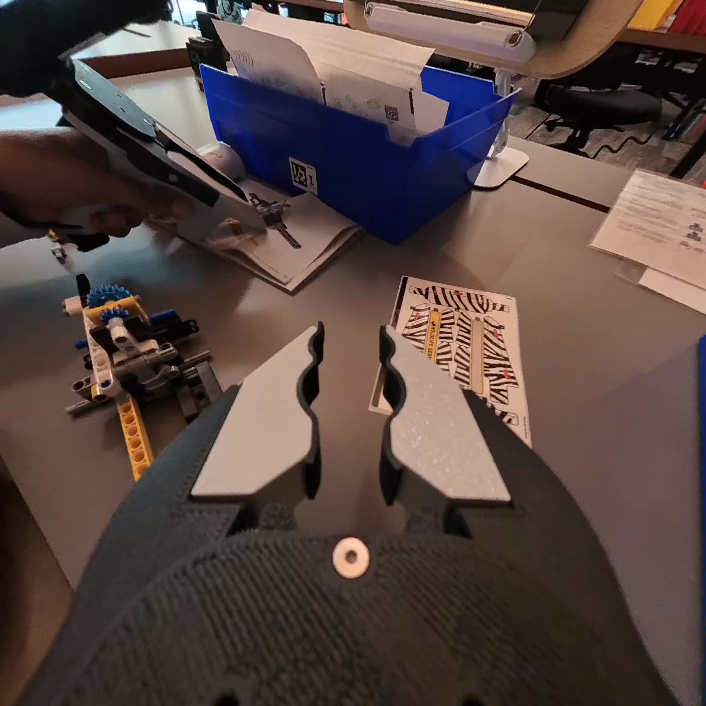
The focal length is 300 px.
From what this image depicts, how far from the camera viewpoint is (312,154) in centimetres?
30.1

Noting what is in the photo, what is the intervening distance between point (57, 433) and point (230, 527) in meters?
0.198

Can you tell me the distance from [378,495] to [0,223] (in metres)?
0.307

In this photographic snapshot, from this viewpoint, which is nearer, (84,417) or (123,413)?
(123,413)

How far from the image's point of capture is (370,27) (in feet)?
1.203

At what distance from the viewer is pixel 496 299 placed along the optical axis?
270 millimetres

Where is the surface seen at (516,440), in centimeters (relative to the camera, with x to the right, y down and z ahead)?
(4.2, 2.2, 7.6)

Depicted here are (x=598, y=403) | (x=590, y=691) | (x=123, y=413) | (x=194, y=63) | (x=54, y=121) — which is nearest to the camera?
(x=590, y=691)

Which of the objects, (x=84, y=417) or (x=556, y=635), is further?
(x=84, y=417)

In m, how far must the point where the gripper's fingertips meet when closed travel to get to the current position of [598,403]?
0.191

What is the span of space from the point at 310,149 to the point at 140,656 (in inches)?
14.02

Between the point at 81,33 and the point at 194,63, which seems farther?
the point at 194,63

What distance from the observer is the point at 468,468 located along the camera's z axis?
0.069 metres

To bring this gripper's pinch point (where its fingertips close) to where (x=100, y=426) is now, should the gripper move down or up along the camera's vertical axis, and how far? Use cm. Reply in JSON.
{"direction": "down", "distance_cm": 6.0}

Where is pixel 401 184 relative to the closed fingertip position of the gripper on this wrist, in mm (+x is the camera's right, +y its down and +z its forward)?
(43, -133, 106)

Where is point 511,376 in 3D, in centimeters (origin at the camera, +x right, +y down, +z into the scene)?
(11.9, 1.7, 22.1)

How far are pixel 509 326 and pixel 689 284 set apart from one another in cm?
21.5

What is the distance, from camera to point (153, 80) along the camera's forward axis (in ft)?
2.014

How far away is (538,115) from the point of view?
2.828 m

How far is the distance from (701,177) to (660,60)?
3.212 ft

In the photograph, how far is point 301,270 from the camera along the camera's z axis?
0.280m

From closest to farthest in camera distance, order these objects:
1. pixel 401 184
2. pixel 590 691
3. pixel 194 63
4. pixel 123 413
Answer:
1. pixel 590 691
2. pixel 123 413
3. pixel 401 184
4. pixel 194 63

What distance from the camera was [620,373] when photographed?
0.228 meters

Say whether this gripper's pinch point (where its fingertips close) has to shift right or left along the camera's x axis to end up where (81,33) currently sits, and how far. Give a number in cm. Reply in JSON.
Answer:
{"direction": "left", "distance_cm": 15.8}

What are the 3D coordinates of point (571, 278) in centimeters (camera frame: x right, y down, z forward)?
(21.8, -7.4, 29.5)

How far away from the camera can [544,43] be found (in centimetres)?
27.8

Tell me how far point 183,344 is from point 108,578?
0.650 ft
